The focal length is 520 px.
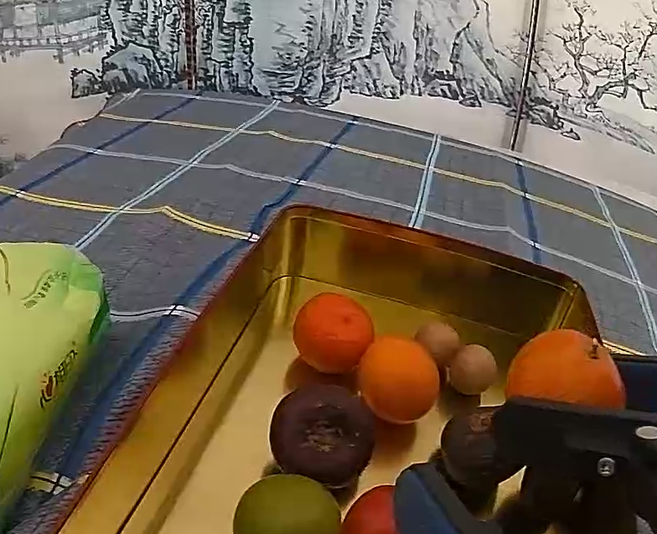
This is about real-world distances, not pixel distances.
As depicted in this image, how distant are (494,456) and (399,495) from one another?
9.4 cm

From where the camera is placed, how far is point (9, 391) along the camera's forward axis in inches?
5.77

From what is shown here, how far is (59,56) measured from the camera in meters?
0.69

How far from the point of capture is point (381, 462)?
210 mm

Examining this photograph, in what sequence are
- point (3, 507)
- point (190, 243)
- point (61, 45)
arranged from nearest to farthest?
point (3, 507)
point (190, 243)
point (61, 45)

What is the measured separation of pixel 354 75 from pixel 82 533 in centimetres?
70.4

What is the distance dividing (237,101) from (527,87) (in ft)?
1.42

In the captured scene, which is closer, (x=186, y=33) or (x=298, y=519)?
(x=298, y=519)

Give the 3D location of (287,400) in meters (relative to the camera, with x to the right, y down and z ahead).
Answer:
(-0.015, 0.050, 0.190)

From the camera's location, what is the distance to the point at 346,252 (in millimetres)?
295

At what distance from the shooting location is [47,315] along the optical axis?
0.605 feet

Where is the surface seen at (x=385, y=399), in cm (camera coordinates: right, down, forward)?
(2.5, 5.5, 21.3)

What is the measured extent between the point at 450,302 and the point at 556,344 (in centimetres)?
15.6

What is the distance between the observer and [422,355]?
0.732 ft

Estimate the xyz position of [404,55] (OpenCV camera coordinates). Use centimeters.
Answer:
(12.3, -30.2, 70.1)

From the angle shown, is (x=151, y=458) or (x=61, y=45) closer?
(x=151, y=458)

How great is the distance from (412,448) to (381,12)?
62.9 centimetres

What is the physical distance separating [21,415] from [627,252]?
496 mm

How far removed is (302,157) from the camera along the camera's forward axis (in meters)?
0.49

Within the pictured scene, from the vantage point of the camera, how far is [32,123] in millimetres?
751

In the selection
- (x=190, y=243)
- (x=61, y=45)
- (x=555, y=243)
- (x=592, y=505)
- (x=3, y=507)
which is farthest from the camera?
(x=61, y=45)

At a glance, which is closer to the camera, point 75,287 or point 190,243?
point 75,287

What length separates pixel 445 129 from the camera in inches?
29.84
